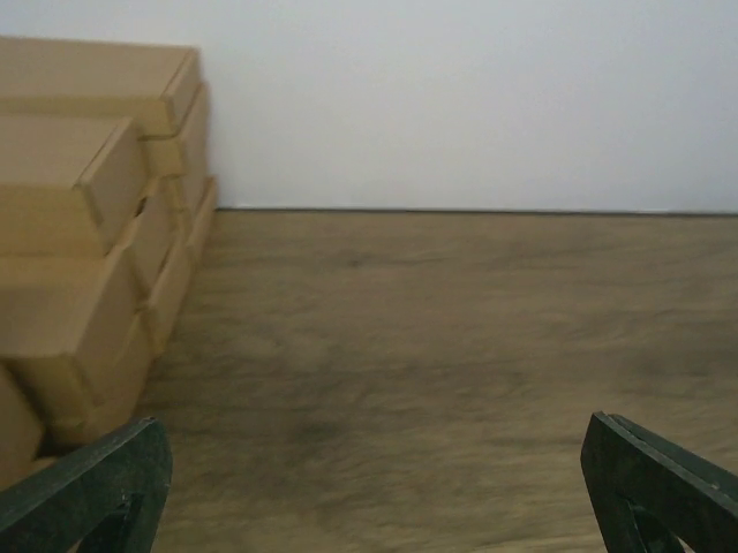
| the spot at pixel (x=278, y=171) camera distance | 0.53 metres |
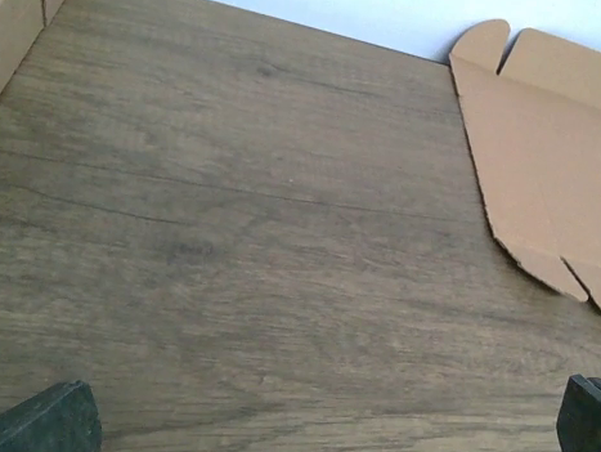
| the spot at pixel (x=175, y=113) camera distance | 0.34 metres |
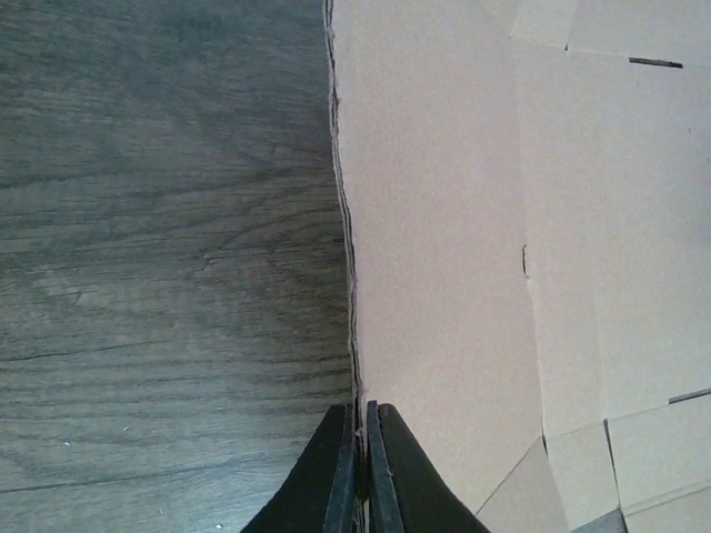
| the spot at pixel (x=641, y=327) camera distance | 0.32 metres |
